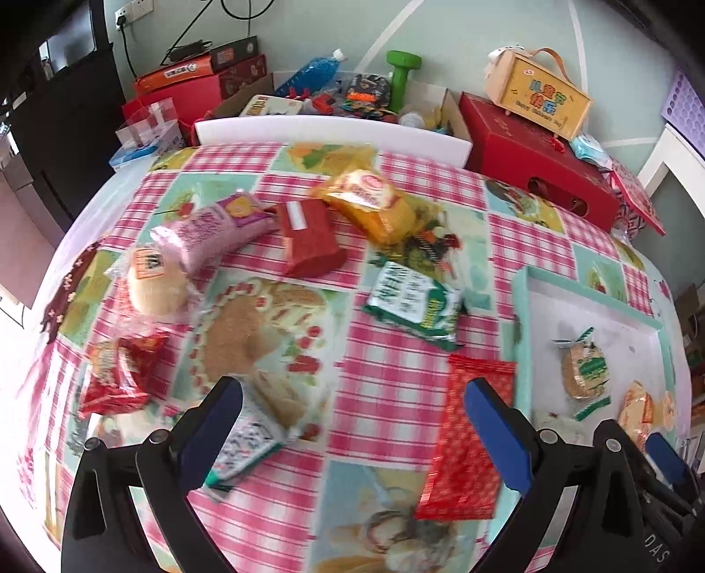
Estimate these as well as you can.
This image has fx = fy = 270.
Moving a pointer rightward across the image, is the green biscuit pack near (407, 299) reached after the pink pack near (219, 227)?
yes

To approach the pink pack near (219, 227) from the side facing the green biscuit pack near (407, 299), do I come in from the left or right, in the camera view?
right

